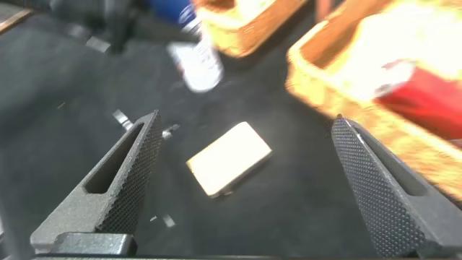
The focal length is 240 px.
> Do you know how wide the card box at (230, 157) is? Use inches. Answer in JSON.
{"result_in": 2.5}
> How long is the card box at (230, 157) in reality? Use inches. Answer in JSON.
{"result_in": 4.2}
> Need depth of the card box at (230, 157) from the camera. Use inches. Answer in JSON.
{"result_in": 12.8}
